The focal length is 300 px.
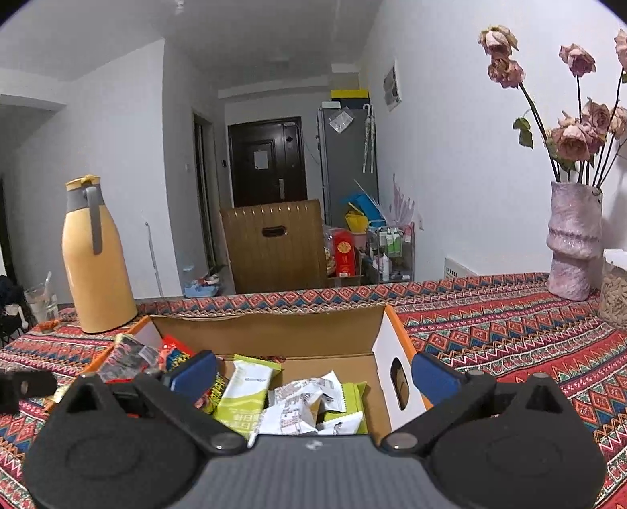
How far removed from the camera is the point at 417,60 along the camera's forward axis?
1.429 meters

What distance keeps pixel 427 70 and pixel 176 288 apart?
8.849 feet

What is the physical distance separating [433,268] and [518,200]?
0.875 m

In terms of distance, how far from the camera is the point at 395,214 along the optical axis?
235.1 centimetres

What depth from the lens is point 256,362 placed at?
331 mm

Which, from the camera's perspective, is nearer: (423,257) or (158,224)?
(423,257)

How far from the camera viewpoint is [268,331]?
0.362 m

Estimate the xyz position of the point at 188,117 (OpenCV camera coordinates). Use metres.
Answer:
(-1.407, -1.581, 2.934)

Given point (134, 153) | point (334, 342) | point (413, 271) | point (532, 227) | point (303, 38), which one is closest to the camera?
point (334, 342)

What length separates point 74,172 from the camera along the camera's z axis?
7.654ft

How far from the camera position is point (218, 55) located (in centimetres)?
294.4

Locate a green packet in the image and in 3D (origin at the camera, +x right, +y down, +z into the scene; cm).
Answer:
[244, 395], at (-6.8, 13.7, 26.4)

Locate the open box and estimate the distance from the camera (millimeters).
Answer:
[273,334], 362 millimeters

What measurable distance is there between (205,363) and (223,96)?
192.59 inches

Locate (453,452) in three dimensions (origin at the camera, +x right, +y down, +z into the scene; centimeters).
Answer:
(2.8, 3.9, 4.5)

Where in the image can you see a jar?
(619, 290)

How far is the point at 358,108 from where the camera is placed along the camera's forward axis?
279.3 cm

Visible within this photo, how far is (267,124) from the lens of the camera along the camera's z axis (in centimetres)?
440.1

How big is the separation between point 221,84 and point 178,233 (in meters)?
2.657

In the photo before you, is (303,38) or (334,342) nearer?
(334,342)
